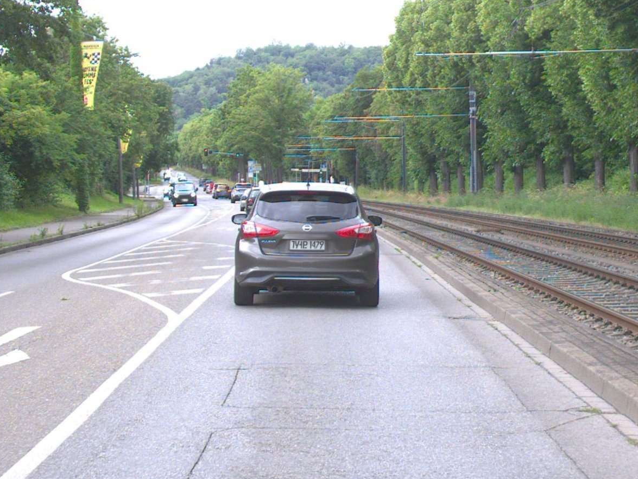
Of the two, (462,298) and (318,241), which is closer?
(318,241)

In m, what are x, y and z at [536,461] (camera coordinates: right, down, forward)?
(1.20, 1.22, 10.27)

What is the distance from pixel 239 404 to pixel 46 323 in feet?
25.4

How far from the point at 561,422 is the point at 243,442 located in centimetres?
232

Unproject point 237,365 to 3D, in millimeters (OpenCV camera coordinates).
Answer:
(-680, 1035, 15513)

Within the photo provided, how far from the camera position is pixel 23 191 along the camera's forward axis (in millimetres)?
72364

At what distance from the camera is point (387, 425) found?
38.6 feet

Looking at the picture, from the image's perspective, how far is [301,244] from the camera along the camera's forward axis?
21.6m

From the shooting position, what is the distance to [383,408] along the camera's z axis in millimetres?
12538

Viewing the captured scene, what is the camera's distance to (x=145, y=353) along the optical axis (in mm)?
16412

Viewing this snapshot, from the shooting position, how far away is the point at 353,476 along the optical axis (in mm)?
9672

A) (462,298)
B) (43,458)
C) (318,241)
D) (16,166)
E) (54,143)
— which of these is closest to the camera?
(43,458)

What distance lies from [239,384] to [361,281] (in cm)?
775

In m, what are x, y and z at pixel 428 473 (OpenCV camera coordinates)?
(0.58, 1.23, 9.82)

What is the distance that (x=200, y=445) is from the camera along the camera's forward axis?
10913 mm

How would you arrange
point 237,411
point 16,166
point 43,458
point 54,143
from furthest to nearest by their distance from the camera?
point 54,143
point 16,166
point 237,411
point 43,458

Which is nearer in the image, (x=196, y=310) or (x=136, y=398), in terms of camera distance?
(x=136, y=398)

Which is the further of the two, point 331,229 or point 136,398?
point 331,229

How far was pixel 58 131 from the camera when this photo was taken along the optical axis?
258 feet

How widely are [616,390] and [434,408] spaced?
1.34 m

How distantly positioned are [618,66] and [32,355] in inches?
2302

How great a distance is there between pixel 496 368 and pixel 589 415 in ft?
10.0

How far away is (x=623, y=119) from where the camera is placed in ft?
248
